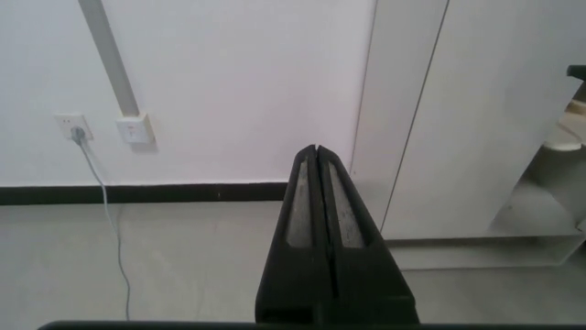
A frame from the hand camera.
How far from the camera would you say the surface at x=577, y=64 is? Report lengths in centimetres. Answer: 31.4cm
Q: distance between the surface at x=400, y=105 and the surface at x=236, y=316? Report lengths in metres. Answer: 0.409m
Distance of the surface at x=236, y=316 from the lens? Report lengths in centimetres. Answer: 48.6cm
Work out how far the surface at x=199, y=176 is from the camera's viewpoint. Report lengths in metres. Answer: 0.605m
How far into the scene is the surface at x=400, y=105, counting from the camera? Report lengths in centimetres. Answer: 35.8cm
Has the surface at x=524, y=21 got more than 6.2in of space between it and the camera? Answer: yes
